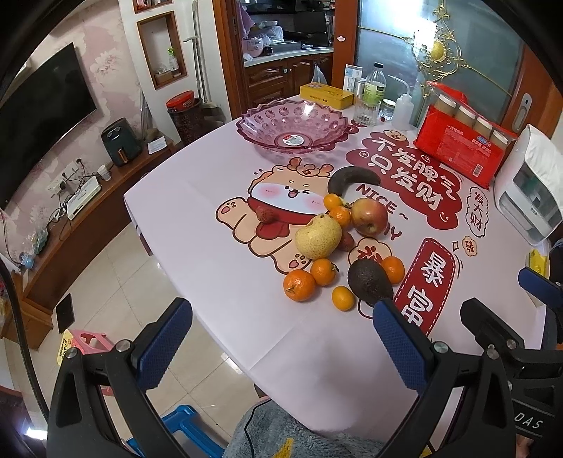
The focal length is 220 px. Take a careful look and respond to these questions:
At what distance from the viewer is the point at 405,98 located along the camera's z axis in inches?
19.40

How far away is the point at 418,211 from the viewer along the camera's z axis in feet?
1.291

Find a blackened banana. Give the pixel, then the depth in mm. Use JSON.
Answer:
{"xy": [352, 179], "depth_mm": 423}

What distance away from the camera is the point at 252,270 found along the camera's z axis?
34.2 cm

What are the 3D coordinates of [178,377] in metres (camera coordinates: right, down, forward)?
(-0.521, 0.711, 0.862)

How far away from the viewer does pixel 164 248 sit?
37.1 centimetres

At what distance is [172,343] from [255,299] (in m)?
0.236

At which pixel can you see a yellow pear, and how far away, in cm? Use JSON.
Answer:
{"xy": [317, 237], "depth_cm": 30.0}

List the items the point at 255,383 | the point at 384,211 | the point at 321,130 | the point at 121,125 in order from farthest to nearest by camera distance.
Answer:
the point at 121,125 > the point at 321,130 > the point at 384,211 > the point at 255,383

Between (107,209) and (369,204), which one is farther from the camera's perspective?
(107,209)

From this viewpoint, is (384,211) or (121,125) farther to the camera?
(121,125)

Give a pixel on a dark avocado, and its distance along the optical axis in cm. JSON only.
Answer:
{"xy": [369, 283], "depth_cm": 27.5}

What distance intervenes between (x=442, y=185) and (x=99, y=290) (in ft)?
6.116

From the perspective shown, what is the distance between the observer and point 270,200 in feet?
1.373

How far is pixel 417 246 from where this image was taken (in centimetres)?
35.1

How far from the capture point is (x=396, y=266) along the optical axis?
295 millimetres

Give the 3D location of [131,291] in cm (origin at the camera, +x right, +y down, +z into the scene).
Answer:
(-92.9, 32.8, 109.2)

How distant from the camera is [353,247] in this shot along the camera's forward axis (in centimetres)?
35.5

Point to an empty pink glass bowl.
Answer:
(292, 125)

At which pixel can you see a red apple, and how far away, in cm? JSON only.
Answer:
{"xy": [368, 217], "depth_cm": 32.4}

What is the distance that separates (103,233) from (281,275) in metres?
1.546

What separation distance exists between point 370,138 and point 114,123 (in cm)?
158.1
